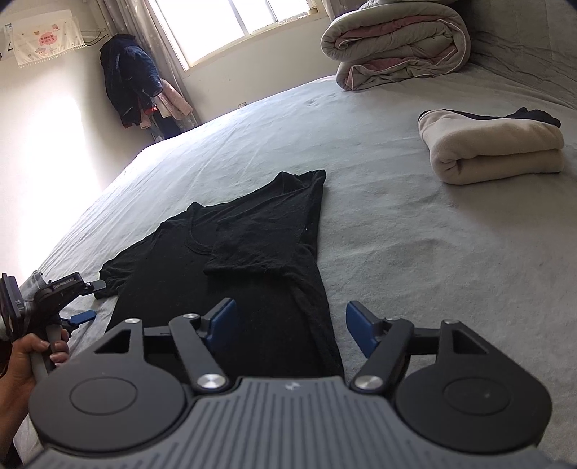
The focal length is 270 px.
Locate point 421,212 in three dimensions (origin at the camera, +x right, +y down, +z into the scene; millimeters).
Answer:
(143, -29, 267)

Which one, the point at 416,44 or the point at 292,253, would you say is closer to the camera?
the point at 292,253

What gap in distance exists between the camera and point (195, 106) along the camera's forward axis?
235.3cm

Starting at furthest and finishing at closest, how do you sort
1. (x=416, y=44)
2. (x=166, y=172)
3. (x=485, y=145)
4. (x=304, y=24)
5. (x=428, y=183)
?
(x=304, y=24) → (x=166, y=172) → (x=416, y=44) → (x=428, y=183) → (x=485, y=145)

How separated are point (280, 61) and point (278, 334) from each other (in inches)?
95.88

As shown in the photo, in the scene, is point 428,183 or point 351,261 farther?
point 428,183

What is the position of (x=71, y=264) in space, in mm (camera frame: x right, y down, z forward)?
(-681, 79, 628)

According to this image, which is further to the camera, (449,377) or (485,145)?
(485,145)

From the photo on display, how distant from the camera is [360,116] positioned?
0.545 meters

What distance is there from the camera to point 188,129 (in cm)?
239.8

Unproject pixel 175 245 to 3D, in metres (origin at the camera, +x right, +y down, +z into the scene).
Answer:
(-0.186, 0.010, 0.408)

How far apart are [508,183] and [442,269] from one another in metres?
0.159

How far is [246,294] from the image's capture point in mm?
271

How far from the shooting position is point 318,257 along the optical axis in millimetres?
277

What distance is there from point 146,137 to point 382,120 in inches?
104.70

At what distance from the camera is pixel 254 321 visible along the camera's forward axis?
23.8cm

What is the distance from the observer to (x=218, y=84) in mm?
2199

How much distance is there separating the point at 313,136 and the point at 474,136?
36.9cm

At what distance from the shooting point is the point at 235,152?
2.261 ft

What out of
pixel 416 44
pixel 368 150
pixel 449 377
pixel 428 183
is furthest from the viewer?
pixel 416 44

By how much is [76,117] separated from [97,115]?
24.6 centimetres

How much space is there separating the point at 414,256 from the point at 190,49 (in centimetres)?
286.0

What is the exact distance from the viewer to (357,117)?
548 mm
